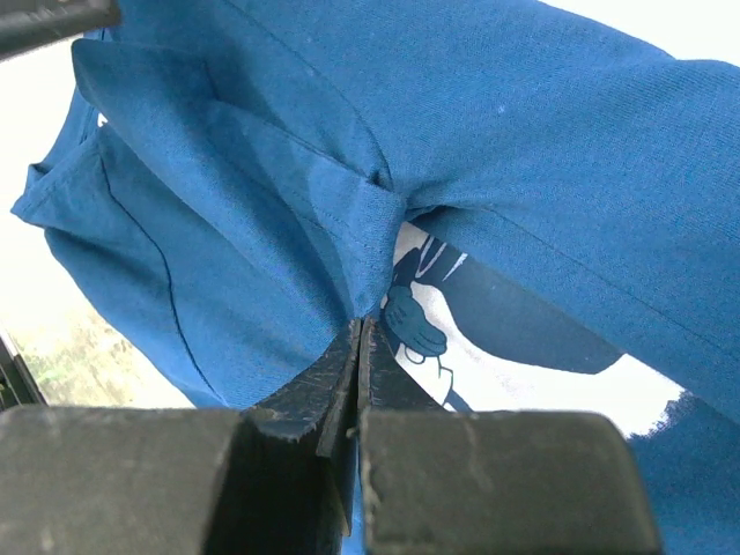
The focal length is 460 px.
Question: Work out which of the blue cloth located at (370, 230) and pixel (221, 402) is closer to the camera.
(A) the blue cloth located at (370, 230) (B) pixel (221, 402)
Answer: (A)

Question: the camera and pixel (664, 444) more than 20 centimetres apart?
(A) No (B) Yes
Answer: (A)

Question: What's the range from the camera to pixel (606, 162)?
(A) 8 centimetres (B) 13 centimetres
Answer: (B)

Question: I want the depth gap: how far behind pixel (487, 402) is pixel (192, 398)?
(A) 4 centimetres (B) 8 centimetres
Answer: (B)

